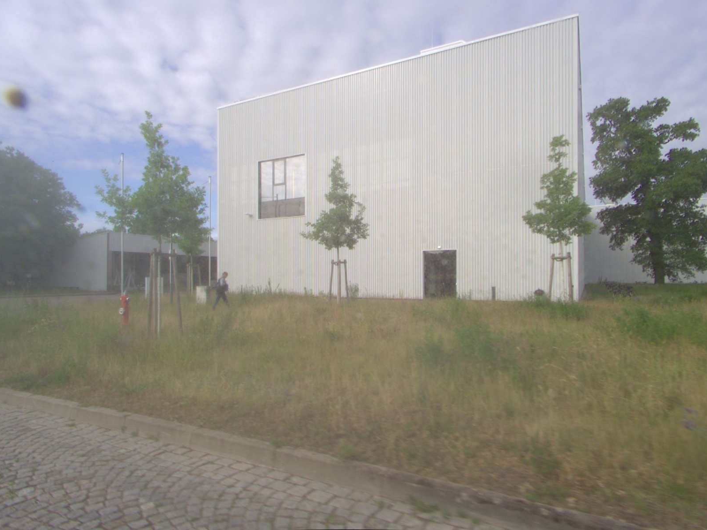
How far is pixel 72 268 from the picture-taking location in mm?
44138

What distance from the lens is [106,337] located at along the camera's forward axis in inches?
321

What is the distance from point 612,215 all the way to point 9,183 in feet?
219

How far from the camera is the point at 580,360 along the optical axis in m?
6.00

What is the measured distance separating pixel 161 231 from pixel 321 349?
5294mm

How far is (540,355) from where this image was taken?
6.28 meters

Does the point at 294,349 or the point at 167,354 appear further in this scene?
the point at 294,349

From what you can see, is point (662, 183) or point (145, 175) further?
point (662, 183)

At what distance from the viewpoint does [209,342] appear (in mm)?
8336

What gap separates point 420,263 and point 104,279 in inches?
1257

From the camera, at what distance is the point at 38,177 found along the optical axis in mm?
45889

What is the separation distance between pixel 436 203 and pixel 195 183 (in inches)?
695

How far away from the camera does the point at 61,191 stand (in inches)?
1854

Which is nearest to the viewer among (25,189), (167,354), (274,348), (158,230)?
(167,354)

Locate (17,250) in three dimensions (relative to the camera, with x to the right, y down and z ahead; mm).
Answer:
(-29134, -1172, 37066)

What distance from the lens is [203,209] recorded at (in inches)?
422

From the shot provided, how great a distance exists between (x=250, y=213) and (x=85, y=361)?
27090 mm

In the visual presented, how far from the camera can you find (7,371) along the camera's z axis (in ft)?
22.7

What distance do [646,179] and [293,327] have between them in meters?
58.4

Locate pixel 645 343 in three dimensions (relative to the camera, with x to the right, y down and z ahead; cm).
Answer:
(518, 135, 776)

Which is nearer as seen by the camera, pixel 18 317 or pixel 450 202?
pixel 18 317

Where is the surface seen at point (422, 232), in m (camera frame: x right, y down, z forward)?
(4.18, -1.88, 26.32)

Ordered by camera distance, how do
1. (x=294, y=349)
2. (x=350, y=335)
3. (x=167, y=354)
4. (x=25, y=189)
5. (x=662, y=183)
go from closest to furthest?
1. (x=167, y=354)
2. (x=294, y=349)
3. (x=350, y=335)
4. (x=25, y=189)
5. (x=662, y=183)
